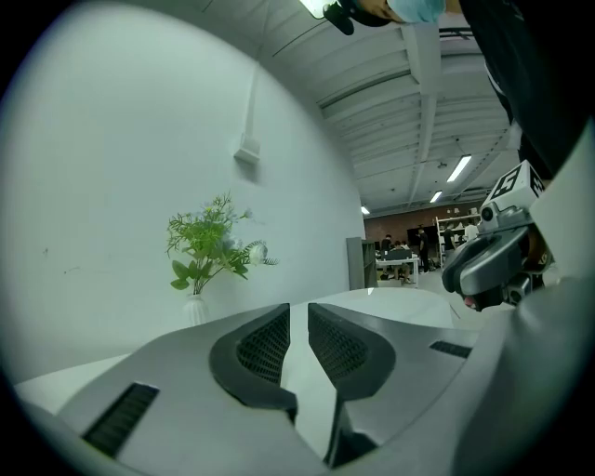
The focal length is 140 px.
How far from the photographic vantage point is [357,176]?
365.3 cm

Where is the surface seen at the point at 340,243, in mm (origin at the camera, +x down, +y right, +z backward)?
(51, 376, -1216)

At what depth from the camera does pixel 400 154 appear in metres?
2.557

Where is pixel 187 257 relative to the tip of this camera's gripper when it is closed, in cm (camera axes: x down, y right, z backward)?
(-1.1, -24.7, -14.4)

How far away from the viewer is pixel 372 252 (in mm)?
1761

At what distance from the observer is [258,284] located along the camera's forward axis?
1.596 ft

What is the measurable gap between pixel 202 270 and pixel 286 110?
1108 mm

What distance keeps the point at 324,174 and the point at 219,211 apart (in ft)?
3.569

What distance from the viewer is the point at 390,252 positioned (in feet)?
12.274

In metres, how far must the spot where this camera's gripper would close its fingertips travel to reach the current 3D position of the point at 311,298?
0.704

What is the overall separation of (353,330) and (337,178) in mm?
1547

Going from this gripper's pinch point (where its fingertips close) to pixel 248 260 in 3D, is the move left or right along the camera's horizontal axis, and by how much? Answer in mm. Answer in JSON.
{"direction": "left", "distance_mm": 117}

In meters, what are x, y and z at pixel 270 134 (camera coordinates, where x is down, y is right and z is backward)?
(-0.534, -0.147, -0.622)

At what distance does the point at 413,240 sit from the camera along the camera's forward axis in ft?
14.754

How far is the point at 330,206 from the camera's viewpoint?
1131mm

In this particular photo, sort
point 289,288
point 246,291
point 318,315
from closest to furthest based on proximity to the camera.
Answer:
point 318,315
point 246,291
point 289,288

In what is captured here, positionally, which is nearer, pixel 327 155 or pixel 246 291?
pixel 246 291

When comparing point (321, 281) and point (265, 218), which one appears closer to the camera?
point (265, 218)

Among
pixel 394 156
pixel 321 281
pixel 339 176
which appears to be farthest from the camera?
pixel 394 156

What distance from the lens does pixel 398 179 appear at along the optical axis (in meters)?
3.773

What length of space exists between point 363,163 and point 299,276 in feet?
11.318

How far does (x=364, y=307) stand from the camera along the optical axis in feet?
1.516

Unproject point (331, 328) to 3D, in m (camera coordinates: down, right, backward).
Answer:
(0.057, 0.021, -0.078)

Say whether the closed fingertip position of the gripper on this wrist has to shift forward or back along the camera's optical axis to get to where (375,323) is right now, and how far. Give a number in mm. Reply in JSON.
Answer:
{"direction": "back", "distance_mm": 43}

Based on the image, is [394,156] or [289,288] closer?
[289,288]

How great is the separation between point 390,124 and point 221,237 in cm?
297.5

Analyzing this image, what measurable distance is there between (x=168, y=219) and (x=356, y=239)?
1.355 metres
